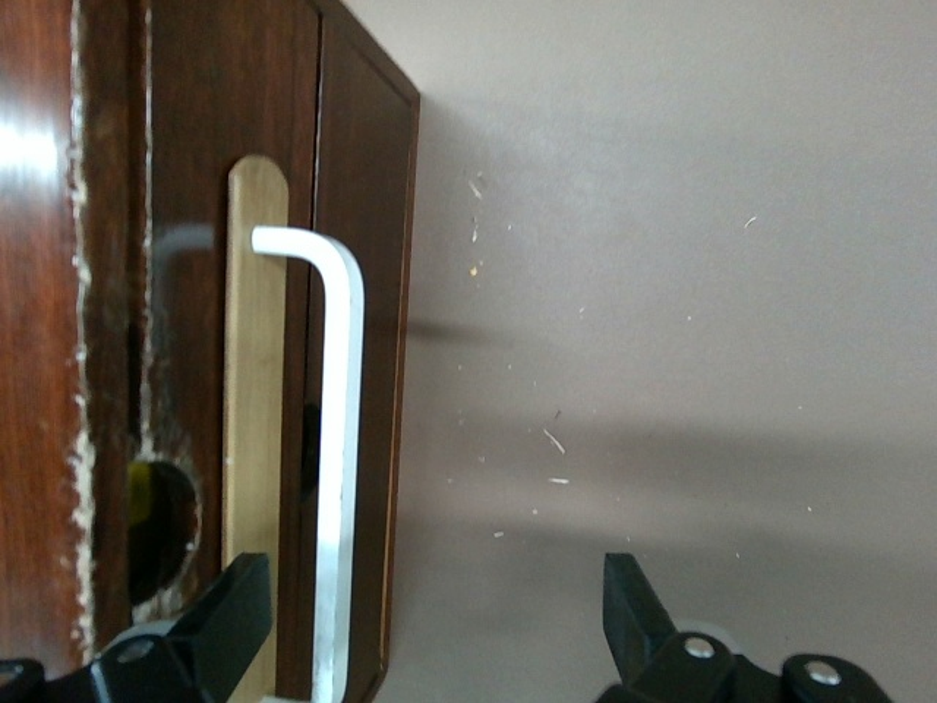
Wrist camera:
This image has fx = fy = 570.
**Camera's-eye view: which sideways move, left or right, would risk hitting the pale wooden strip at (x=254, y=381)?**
left

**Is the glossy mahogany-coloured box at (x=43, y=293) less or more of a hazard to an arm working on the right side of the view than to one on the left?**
less

